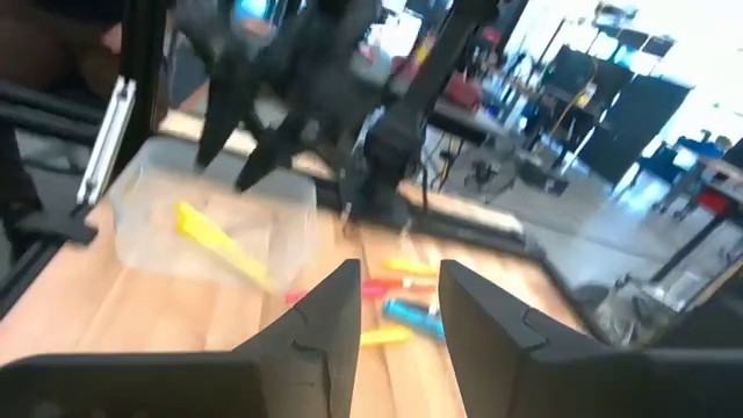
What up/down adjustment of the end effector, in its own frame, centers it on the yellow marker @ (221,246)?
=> 5.0 inches down
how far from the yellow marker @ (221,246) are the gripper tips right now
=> 14.0 inches
